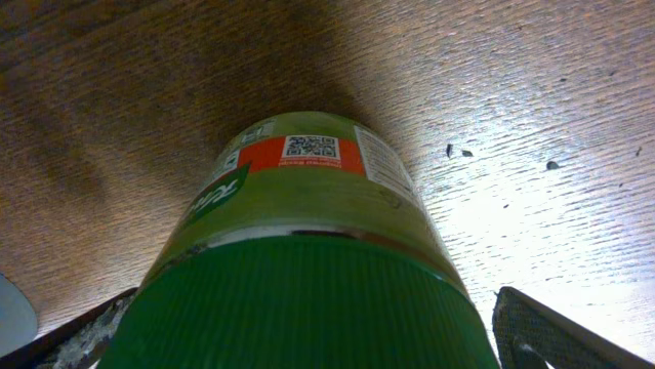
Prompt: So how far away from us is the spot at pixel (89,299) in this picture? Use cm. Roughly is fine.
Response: It's roughly 14 cm from the lens.

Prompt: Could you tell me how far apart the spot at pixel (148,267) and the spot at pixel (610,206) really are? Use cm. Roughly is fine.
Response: About 18 cm, straight-line.

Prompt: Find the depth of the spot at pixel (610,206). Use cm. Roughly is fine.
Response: It's about 12 cm away.

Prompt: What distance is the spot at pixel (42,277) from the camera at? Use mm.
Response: 133 mm.

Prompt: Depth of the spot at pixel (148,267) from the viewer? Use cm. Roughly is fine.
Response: It's about 13 cm away.

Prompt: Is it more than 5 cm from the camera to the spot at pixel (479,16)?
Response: Yes.

